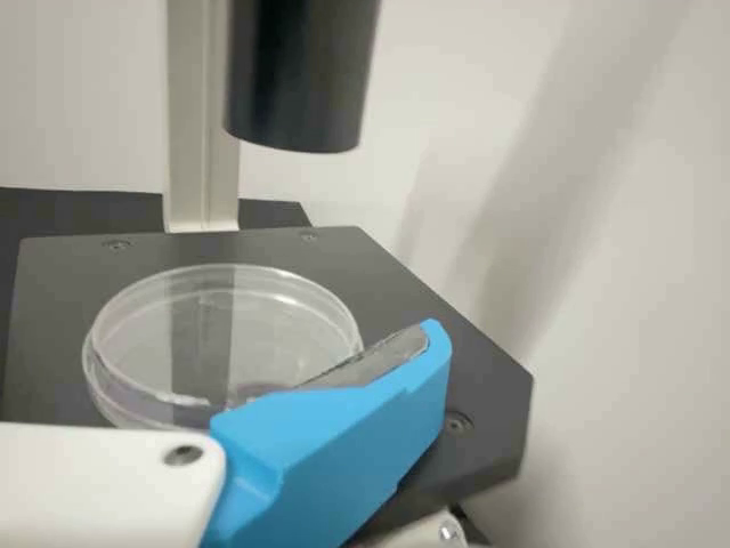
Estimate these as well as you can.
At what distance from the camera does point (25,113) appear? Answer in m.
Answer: 0.686 metres
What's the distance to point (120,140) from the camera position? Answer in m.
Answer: 0.739 metres
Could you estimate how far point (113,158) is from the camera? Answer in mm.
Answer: 748 millimetres
